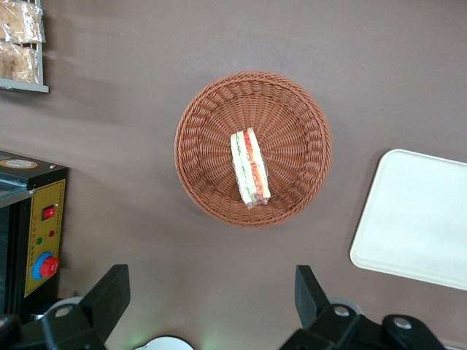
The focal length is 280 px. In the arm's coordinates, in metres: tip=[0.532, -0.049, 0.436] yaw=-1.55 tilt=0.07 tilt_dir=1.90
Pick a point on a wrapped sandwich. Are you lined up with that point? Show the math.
Wrapped sandwich: pixel (249, 167)
Where the gripper would land: (239, 172)
Gap right in the picture ~ 0.018 m
Gap up in the picture ~ 0.009 m
Picture right, in the arm's axes = (cos(yaw), sin(yaw)) = (cos(-1.55), sin(-1.55)) = (0.021, -1.000)
Picture up, in the arm's axes = (-sin(yaw), cos(yaw)) = (1.000, 0.021)
Move = gap right * picture right + gap up * picture up = 0.018 * (0.021, -1.000) + 0.009 * (1.000, 0.021) = (0.009, -0.018) m
New position = tip + move = (0.532, -0.049) + (0.009, -0.018) = (0.541, -0.067) m
Length of the move = sqrt(0.009**2 + (-0.018)**2) = 0.02012 m
Lined up (within 0.02 m)? 0.02012 >= 0.02, so no
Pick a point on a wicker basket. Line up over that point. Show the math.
Wicker basket: pixel (298, 138)
Where the gripper would land: (239, 172)
Gap right in the picture ~ 0.114 m
Gap up in the picture ~ 0.054 m
Picture right, in the arm's axes = (cos(yaw), sin(yaw)) = (cos(-1.55), sin(-1.55)) = (0.021, -1.000)
Picture up, in the arm's axes = (-sin(yaw), cos(yaw)) = (1.000, 0.021)
Move = gap right * picture right + gap up * picture up = 0.114 * (0.021, -1.000) + 0.054 * (1.000, 0.021) = (0.056, -0.113) m
New position = tip + move = (0.532, -0.049) + (0.056, -0.113) = (0.588, -0.162) m
Length of the move = sqrt(0.056**2 + (-0.113)**2) = 0.126 m
Lined up before moving (within 0.02 m)? 0.126 >= 0.02, so no
